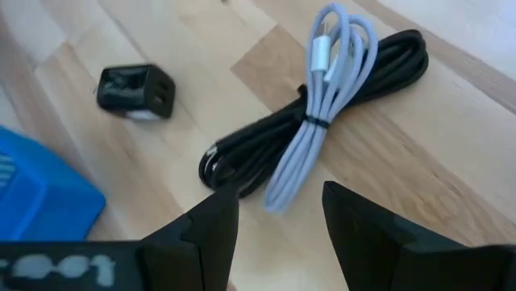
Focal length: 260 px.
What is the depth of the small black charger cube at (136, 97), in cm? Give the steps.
Real size ~ 3.6 cm
Edges: (136, 65), (136, 119)
Size in pixels = 119 - 65 = 54 px
Distance from the camera = focal length * real size / size in pixels = 260 * 3.6 / 54 = 17.3 cm
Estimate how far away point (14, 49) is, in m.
0.264
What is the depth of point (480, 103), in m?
0.145
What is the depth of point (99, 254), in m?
0.035
